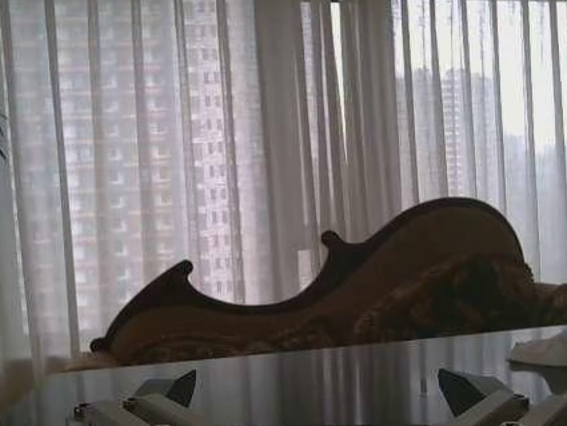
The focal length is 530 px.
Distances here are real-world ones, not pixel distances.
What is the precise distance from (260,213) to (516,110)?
58.15 inches

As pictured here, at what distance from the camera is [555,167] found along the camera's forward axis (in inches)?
110.78

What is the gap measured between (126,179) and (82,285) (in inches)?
20.55

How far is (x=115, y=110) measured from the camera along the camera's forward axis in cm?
245.4

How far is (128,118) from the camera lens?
2.460 meters

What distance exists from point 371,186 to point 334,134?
0.318m

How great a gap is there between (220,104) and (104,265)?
0.921 metres

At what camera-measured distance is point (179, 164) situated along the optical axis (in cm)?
248.4

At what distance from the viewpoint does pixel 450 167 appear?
8.964 ft

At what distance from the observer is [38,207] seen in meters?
2.380

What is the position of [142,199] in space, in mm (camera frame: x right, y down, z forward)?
(-652, -59, 2447)

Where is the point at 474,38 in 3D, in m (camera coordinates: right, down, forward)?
(0.993, -0.906, 2.793)

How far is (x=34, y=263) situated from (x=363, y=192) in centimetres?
158.3

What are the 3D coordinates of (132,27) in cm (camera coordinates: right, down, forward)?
(-69.1, -84.7, 249.2)

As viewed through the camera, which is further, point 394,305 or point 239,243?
point 239,243

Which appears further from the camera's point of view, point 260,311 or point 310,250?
point 310,250

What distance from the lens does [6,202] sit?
2377 millimetres

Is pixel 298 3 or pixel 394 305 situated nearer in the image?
pixel 394 305

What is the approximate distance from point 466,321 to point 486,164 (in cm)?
128.6

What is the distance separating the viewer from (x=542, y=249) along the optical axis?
9.082 feet

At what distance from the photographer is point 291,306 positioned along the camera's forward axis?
191.2cm
